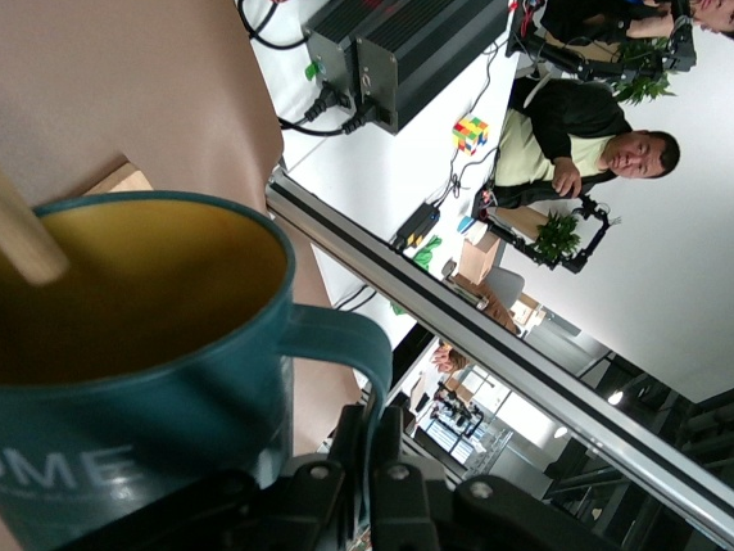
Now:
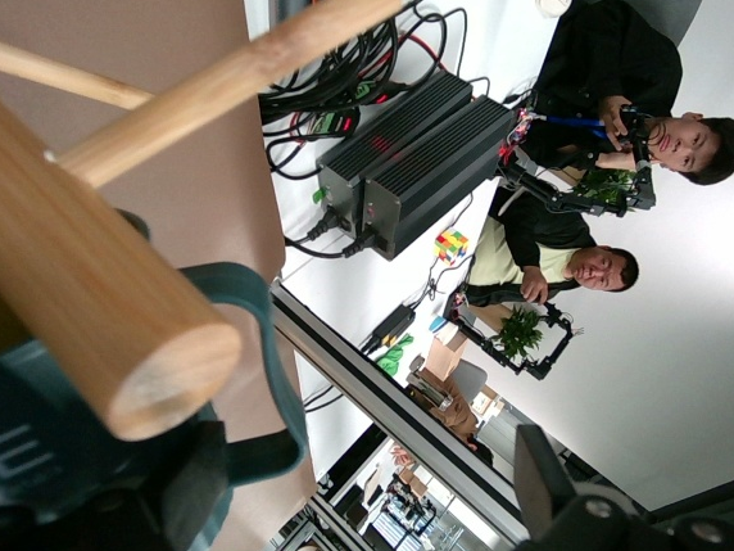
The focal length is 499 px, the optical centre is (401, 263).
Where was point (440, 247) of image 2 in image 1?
[459, 136]
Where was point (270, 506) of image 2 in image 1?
[316, 410]
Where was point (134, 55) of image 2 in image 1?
out of view
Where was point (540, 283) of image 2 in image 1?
[573, 174]
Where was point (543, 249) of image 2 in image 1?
[574, 140]
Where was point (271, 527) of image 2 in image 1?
[320, 431]
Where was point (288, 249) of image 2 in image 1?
[285, 132]
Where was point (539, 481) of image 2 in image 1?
on the gripper
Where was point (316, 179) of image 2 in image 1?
[305, 49]
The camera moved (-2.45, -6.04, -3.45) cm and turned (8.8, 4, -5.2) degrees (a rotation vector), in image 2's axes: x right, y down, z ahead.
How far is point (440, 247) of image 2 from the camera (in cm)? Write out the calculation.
Match in image 1: (459, 136)
Lens distortion: small
Corrected for the turn = (459, 136) rotated by (-8.8, -4, 5.2) degrees = (430, 220)
Disparity in y = 220 - 247 = -27 px
Pixels from centre = 220 - 263 = -43 px
Depth = (focal length * move down - pixels from centre * move ahead) / disparity = (499 * (-6.04) - (-43) * (-3.45)) / (-27) = (-3013.96 - 148.35) / (-27) = -3162.31 / (-27) = 117.1 cm
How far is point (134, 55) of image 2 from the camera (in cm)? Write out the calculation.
Match in image 1: out of view, so can't triangulate
Depth ≈ 34.3 cm
